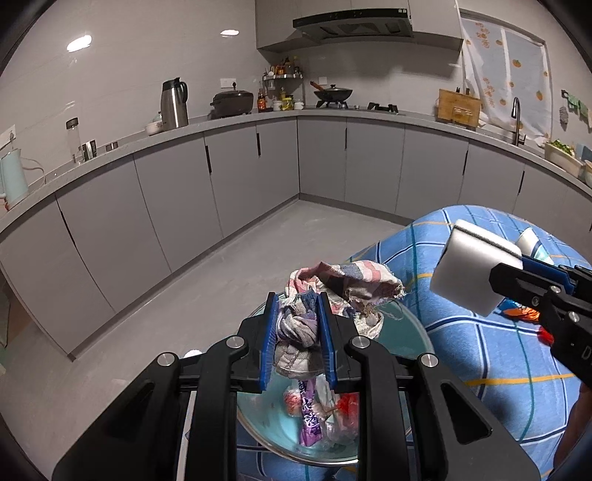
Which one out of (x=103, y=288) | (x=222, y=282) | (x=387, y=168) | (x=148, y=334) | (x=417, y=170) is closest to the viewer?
(x=103, y=288)

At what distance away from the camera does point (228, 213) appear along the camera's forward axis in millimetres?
1334

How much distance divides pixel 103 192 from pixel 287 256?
1027 millimetres

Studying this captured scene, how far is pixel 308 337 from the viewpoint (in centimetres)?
10.4

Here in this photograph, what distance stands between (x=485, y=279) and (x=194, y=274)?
1314mm

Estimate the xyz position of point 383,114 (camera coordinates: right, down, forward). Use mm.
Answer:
(548, -815, 1201)

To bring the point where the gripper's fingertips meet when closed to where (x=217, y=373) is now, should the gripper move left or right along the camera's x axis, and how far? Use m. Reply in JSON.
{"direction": "left", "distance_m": 0.025}

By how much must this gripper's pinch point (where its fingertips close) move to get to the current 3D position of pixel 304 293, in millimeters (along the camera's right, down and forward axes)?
(4, -9, -12)

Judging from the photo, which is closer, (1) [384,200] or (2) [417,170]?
(2) [417,170]

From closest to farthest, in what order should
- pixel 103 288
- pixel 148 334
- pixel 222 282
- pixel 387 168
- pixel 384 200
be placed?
pixel 103 288 < pixel 148 334 < pixel 222 282 < pixel 387 168 < pixel 384 200

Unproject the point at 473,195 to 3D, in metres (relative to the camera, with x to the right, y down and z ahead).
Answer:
(1.133, -0.307, 1.116)

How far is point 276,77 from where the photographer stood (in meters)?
1.736

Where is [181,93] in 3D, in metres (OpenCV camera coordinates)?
(-0.536, -0.696, 0.792)

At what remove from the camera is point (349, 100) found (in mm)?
1743

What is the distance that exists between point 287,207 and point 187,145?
1035mm

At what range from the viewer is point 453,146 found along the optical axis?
1.057m

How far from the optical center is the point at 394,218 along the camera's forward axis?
5.120ft

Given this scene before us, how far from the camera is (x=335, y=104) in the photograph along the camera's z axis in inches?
61.34

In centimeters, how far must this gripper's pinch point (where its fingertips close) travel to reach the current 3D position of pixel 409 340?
18.4

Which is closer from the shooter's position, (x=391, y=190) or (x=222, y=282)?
(x=222, y=282)

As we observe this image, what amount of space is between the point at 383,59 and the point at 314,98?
802 mm

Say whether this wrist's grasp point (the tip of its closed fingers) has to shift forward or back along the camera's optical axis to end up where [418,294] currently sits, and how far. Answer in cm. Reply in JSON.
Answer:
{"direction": "forward", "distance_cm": 13.3}

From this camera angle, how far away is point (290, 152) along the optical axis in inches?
64.77

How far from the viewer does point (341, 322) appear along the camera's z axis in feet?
0.304

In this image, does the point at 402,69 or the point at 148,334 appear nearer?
the point at 148,334

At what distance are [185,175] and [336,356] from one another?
114.1 centimetres

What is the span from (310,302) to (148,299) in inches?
48.18
